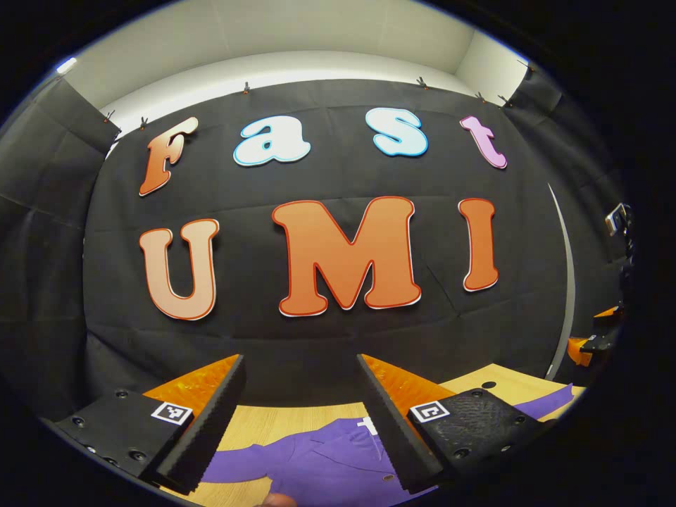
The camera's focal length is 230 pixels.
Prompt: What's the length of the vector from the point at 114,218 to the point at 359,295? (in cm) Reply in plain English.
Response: Approximately 92.4cm.

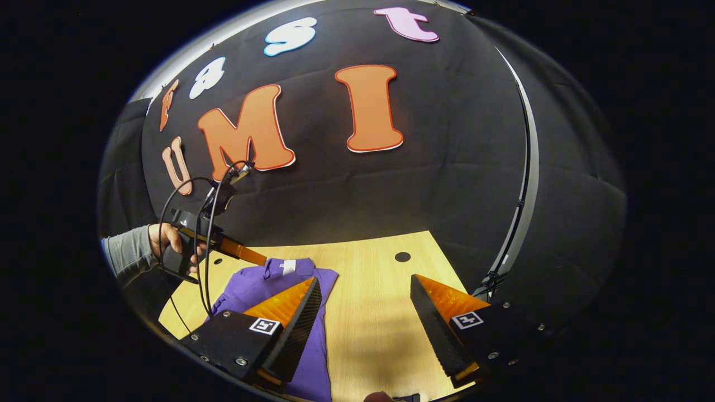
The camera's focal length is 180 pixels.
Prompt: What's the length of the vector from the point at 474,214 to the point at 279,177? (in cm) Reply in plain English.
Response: Approximately 71.0cm.

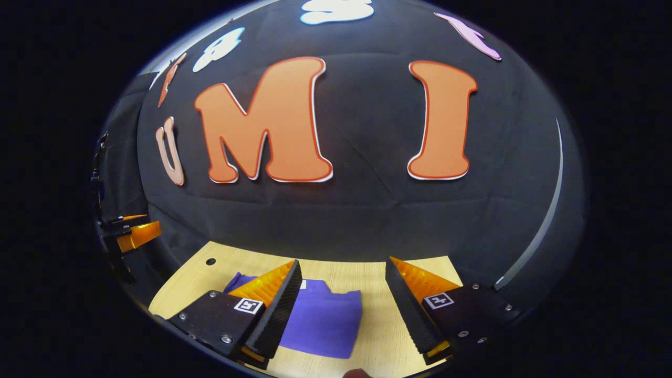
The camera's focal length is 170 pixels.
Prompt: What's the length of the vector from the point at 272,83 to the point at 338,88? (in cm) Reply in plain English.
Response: Approximately 13.1cm.

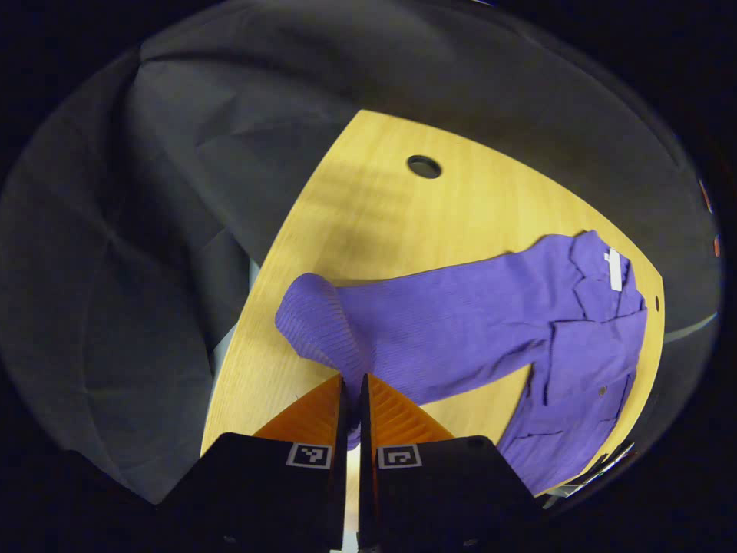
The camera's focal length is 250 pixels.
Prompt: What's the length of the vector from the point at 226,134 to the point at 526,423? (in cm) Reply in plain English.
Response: Approximately 78.5cm.

